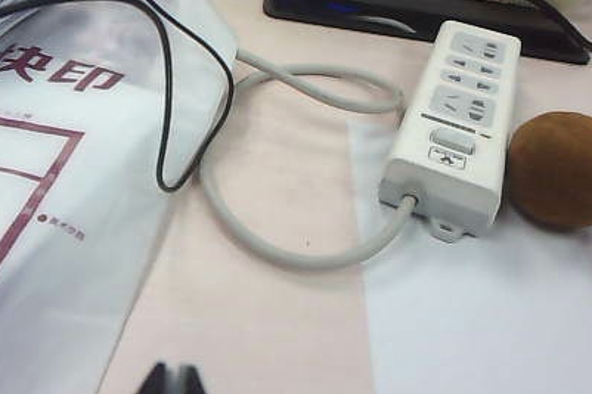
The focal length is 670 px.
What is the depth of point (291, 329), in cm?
28.0
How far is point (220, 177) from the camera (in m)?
0.359
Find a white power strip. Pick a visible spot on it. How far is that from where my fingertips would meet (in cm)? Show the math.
Where the fingertips would meet: at (174, 376), depth ≈ 9.5 cm
White power strip: at (449, 154), depth ≈ 34.3 cm
Forward = object depth - fingertip depth = 34.3 - 9.5 = 24.8 cm
Right of the fingertips ≈ 11.6 cm
Down from the fingertips ≈ -1.4 cm
Distance = √(forward² + right² + down²) = √(24.8² + 11.6² + (-1.4)²) = 27.4 cm
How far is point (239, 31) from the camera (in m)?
0.510
